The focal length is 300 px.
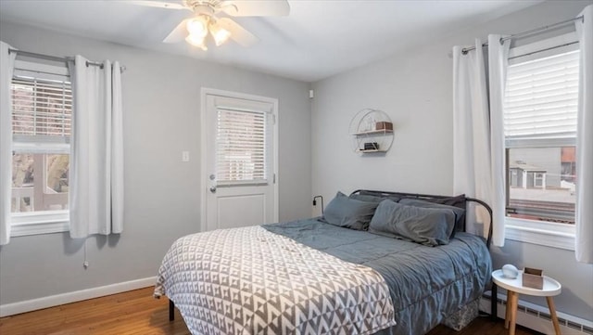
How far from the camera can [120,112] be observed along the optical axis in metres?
2.95

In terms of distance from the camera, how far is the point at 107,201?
2.86m

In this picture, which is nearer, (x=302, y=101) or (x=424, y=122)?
(x=424, y=122)

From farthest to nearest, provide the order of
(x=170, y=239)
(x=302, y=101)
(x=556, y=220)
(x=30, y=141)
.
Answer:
1. (x=302, y=101)
2. (x=170, y=239)
3. (x=30, y=141)
4. (x=556, y=220)

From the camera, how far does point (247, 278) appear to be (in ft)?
5.00

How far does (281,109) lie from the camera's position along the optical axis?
4.18 meters

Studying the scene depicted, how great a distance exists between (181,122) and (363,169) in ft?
7.22

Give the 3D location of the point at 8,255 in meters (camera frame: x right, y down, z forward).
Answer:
(-2.46, 0.75, 2.59)

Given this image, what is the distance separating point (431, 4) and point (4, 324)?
13.7 ft

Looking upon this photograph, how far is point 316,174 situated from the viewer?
443 centimetres

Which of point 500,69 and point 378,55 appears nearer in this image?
point 500,69

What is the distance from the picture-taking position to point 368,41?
298 cm

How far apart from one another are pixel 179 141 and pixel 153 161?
0.35 meters

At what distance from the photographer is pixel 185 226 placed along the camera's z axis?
11.3 feet

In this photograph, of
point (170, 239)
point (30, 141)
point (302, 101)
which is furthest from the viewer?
point (302, 101)

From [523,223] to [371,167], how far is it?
1572mm

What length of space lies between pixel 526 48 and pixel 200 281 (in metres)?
2.87

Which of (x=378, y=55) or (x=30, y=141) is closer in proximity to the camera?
(x=30, y=141)

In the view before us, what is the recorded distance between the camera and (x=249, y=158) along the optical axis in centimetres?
394

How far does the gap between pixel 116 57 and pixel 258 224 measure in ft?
8.06

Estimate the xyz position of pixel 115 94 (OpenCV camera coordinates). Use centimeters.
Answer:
(-174, -70, 291)

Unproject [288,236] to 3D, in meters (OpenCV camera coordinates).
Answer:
(-0.07, 0.57, 2.50)

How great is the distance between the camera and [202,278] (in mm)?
1746
